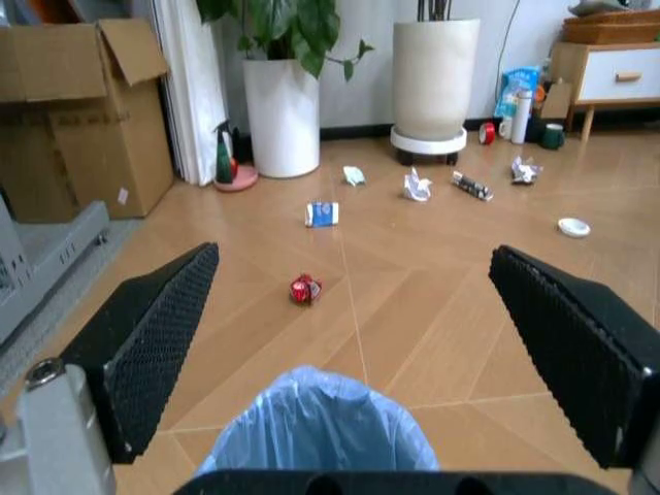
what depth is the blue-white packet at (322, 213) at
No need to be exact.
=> Maybe 1.3 metres.
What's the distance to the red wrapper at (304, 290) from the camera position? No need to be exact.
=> Its depth is about 0.9 metres.
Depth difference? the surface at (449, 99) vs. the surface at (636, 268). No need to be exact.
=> About 0.5 metres.
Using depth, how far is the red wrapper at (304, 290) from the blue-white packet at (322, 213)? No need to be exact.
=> About 0.4 metres.
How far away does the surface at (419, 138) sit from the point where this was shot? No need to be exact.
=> It's about 1.6 metres away.
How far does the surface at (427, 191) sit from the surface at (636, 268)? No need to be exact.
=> roughly 0.7 metres
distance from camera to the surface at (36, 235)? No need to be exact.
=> 1.3 metres.
